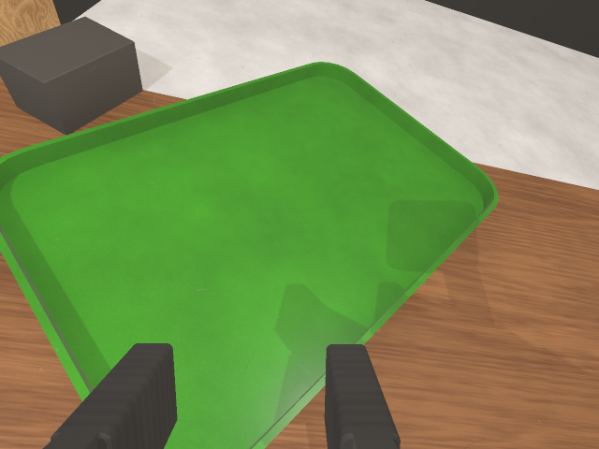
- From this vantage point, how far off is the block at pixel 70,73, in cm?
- 19.7 cm
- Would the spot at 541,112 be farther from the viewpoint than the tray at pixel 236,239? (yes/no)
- Yes
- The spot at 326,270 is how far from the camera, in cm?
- 19.7 cm
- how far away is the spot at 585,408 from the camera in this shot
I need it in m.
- 0.186 m
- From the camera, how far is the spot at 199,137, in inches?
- 9.4 in
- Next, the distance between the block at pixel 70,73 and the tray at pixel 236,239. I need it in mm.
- 138 mm
